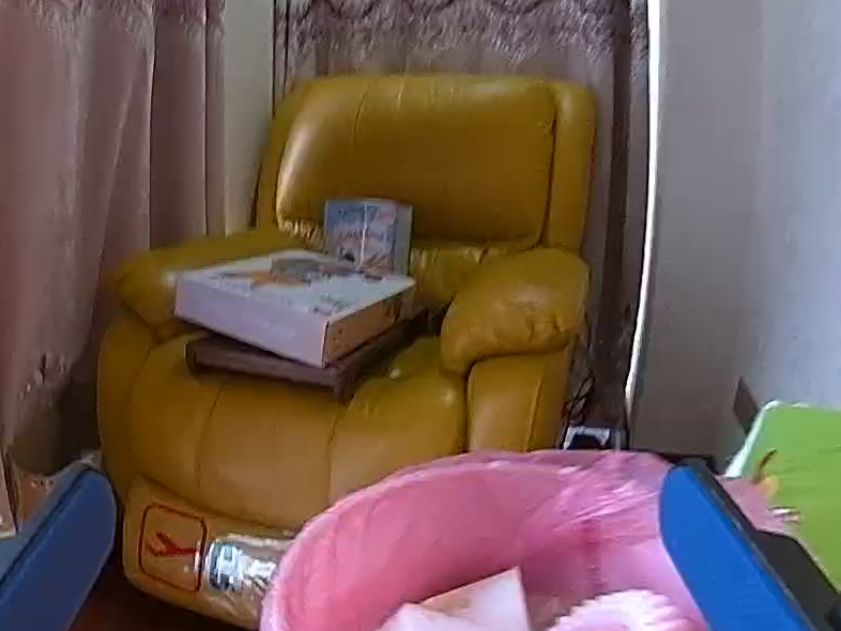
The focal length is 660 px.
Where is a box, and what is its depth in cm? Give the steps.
Position in the image: (368, 234)
Opposite edges: (324, 233), (410, 237)
Apparent span = √((410 - 324)² + (237 - 233)²) = 86 px
True span ≈ 19.4 cm
Distance = focal length × true span / apparent span = 660 × 19.4 / 86 = 148.9 cm
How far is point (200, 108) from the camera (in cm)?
148.7
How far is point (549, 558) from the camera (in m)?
0.383
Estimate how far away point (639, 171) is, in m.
1.653
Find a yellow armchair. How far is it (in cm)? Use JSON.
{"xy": [208, 457], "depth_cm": 105.4}
